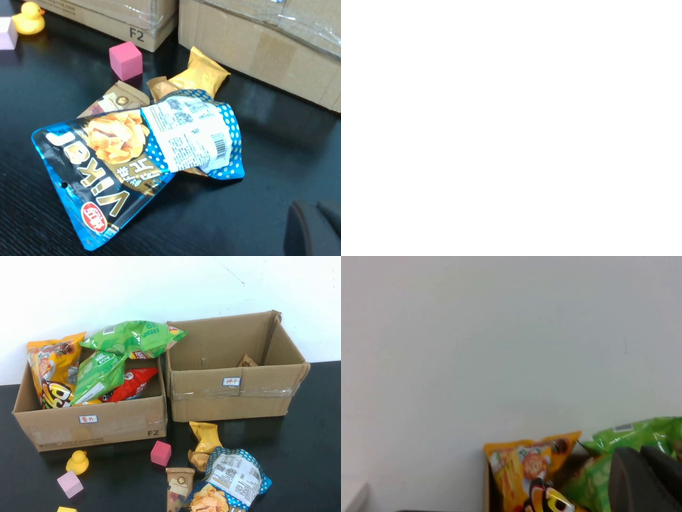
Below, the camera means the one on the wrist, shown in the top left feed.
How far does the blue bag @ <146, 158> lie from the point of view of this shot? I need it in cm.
39

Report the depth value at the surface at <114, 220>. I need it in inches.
15

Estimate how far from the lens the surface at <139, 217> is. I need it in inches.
16

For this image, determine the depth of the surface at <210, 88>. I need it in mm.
507

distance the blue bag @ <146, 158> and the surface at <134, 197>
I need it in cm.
5

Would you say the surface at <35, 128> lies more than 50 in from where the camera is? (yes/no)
No

